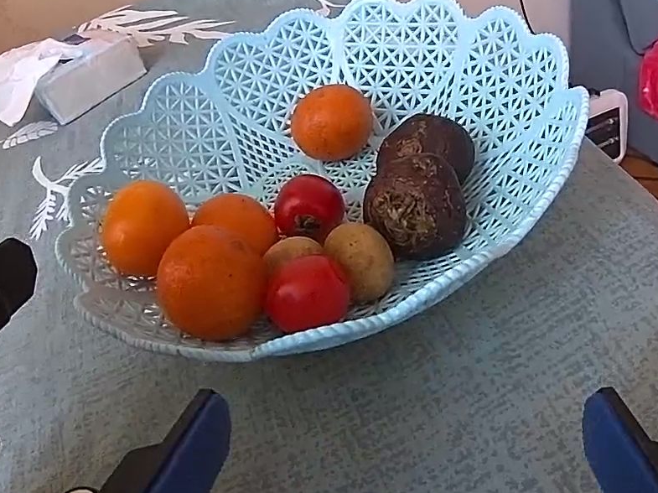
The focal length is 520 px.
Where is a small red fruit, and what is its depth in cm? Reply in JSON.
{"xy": [307, 294], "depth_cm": 15.6}
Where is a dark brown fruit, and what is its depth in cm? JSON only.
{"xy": [414, 207], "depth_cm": 17.7}
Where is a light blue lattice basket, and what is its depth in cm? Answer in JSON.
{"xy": [209, 132], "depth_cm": 25.4}
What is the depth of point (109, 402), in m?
0.173
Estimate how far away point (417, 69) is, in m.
0.253
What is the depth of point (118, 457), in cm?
15.6
